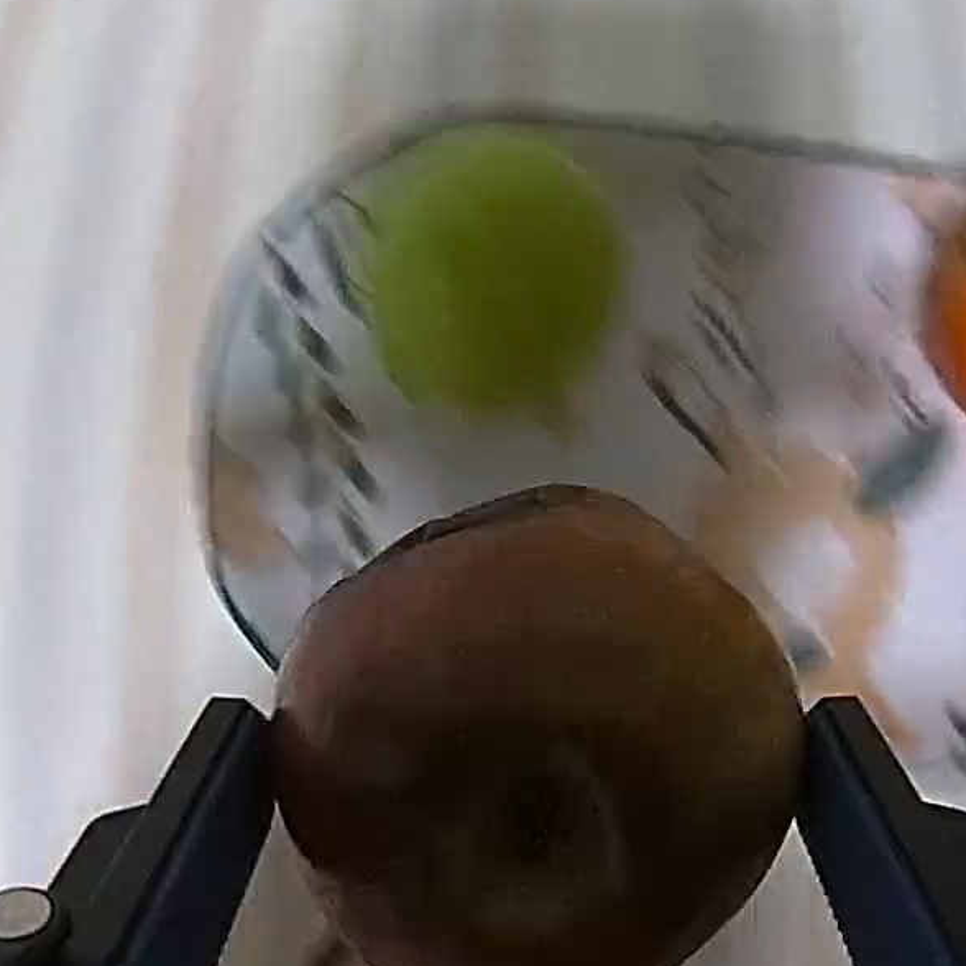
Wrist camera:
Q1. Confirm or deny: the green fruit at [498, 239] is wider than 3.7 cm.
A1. Yes

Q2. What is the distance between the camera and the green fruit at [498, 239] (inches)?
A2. 7.6

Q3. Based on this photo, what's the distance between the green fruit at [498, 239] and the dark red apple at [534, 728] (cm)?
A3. 12.0

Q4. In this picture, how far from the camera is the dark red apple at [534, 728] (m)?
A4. 0.093

